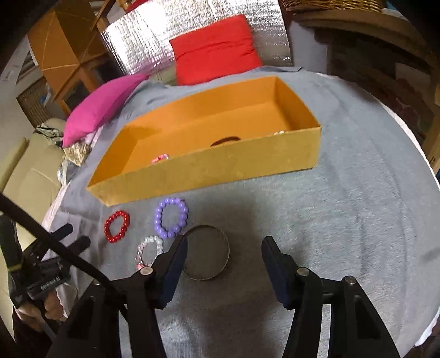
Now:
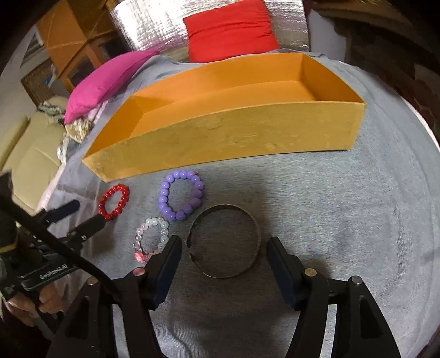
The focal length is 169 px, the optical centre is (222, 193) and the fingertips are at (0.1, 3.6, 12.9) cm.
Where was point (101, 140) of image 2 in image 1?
[102, 170]
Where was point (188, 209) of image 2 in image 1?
[176, 228]
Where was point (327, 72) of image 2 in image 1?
[293, 97]
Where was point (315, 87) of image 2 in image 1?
[287, 110]
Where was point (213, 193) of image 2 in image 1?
[195, 216]
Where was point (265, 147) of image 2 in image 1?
[237, 175]
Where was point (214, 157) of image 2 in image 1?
[196, 185]
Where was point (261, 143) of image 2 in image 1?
[233, 171]
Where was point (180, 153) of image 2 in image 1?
[169, 183]
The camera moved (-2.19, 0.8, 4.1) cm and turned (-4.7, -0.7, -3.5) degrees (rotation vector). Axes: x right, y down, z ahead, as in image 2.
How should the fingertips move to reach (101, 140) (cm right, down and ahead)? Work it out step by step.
Same point in image 1: (102, 170)
Lens distortion: too large to triangulate
Estimated depth: about 22.8 cm
Right of the camera: about -21.1 cm
Down from the camera: about -9.2 cm
From the fingertips = (right, down, depth) - fingertips = (-21.1, -9.2, 22.8) - (0.1, 3.6, 12.9) = (-21.2, -12.8, 9.9) cm
If I closed now, would that point be between the fingertips? no
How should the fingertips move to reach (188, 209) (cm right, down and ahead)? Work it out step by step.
Same point in image 1: (176, 228)
Lens distortion: too large to triangulate
Estimated depth: about 15.4 cm
Right of the camera = (x - centre x) * depth / focal length = (188 - 222) * 15.4 / 169 = -3.1 cm
Down from the camera = (y - centre y) * depth / focal length = (209 - 193) * 15.4 / 169 = 1.5 cm
From the fingertips = (right, down, depth) - fingertips = (-3.1, 1.5, 15.4) - (0.1, 3.6, 12.9) = (-3.2, -2.1, 2.5) cm
If I closed now, would that point be between the fingertips? no
